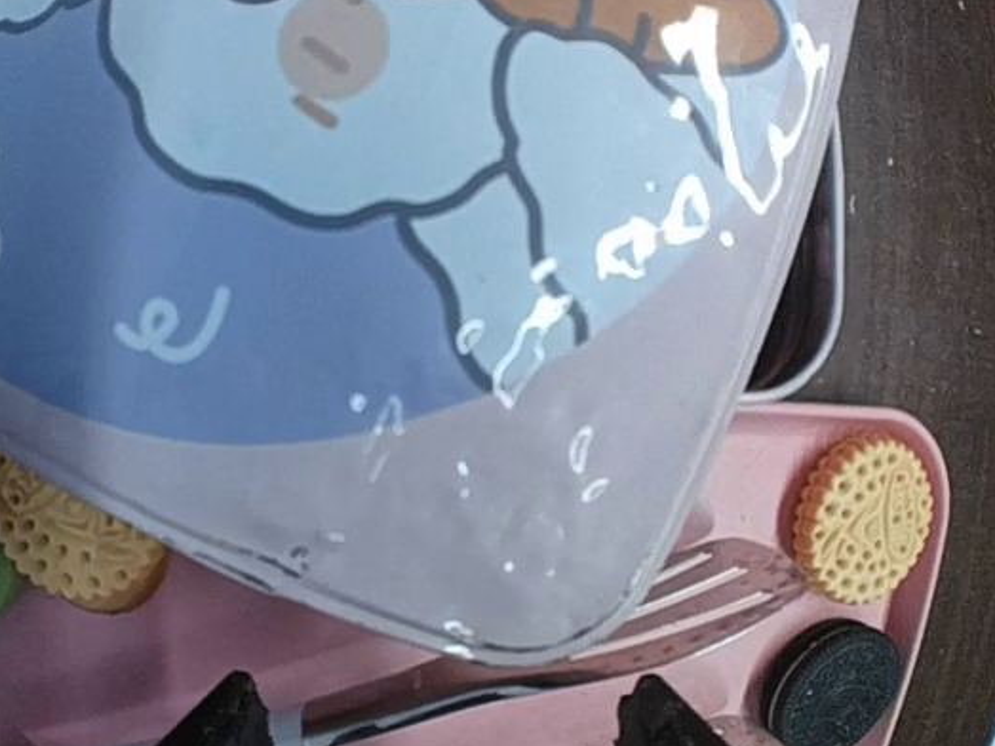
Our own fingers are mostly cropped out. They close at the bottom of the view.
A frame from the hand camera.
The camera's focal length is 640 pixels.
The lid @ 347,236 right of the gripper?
no

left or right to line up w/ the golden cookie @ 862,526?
right

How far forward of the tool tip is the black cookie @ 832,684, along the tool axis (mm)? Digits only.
33

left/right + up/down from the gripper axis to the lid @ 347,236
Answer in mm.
left by 12; up by 71

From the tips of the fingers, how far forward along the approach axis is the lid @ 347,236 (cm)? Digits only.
1.2

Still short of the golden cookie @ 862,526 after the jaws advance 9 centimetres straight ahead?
no

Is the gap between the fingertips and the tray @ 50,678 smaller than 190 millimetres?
yes

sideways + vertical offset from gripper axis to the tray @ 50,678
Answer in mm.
left by 108; down by 46

